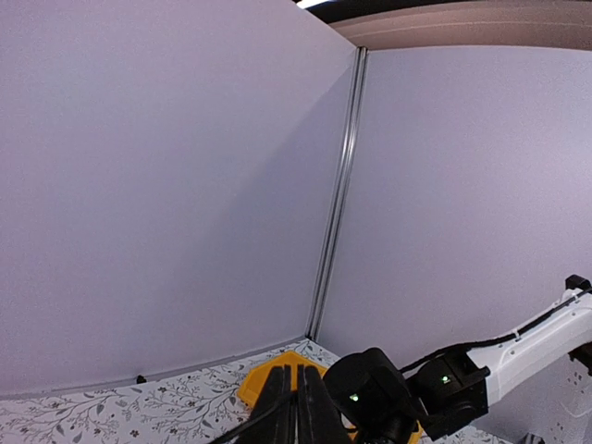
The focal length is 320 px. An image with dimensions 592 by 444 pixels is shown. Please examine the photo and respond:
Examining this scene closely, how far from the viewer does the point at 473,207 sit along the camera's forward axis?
2.213 feet

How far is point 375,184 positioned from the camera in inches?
34.39

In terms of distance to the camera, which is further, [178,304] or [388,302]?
[388,302]

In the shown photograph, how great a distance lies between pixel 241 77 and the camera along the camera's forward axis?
0.64 m

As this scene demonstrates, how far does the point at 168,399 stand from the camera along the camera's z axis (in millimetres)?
551

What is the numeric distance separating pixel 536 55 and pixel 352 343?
0.95 meters

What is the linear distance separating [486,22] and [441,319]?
2.25m

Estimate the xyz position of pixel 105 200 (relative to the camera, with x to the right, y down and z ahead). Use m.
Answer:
(-0.341, -0.032, 0.505)

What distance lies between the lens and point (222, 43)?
0.59 metres

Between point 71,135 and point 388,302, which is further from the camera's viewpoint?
point 388,302

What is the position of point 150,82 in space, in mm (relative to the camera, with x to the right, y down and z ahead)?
(-266, -252, 511)

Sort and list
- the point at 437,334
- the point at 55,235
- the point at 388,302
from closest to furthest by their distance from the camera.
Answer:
the point at 55,235 < the point at 437,334 < the point at 388,302

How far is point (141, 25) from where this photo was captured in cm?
46.5

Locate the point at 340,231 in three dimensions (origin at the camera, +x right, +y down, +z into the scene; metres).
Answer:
(0.145, 0.043, 0.953)

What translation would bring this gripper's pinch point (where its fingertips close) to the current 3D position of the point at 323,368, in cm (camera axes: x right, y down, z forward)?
(7.2, 31.2, 60.7)

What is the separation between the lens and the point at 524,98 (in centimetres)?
57.2

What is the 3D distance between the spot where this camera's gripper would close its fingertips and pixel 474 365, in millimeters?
274

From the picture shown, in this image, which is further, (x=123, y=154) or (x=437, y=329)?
(x=437, y=329)

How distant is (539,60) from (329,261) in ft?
2.71

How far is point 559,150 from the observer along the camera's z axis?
0.52m

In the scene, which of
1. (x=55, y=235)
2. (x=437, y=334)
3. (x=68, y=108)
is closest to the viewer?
(x=68, y=108)

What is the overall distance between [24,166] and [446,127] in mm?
916

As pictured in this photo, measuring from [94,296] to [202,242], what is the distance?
0.851ft

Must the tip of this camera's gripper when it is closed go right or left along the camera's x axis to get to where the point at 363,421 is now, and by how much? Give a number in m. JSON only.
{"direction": "right", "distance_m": 0.068}

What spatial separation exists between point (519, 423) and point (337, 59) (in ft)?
3.61

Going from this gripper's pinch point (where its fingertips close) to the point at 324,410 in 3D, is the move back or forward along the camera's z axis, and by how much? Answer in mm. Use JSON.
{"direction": "back", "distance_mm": 28}

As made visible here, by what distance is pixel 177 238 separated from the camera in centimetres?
62.4
